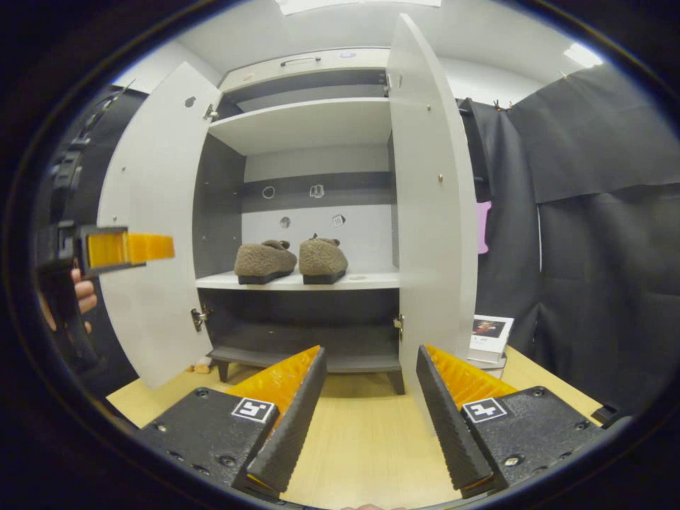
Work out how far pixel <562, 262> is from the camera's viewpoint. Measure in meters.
In this image, the depth of pixel <562, 262> is roughly 0.632 m.

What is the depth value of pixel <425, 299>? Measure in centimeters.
Pixel <425, 299> appears at a camera distance of 24.7 cm.

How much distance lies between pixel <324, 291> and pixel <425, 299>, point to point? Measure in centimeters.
As the crow flies, pixel <324, 291> to pixel <425, 299> is 46.2 cm.

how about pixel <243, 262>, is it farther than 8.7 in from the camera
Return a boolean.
true

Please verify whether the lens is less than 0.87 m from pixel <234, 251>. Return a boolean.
true

